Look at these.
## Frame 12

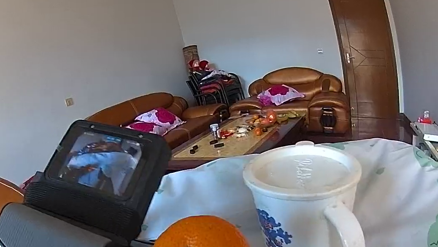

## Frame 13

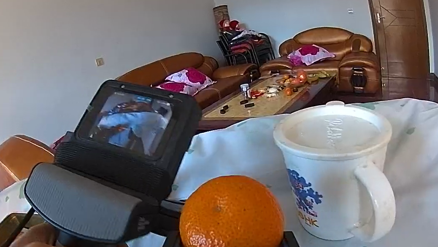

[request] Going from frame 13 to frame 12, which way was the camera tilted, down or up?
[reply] up
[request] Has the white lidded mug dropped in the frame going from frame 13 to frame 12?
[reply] yes
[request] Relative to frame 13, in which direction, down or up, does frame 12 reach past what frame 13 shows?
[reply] up
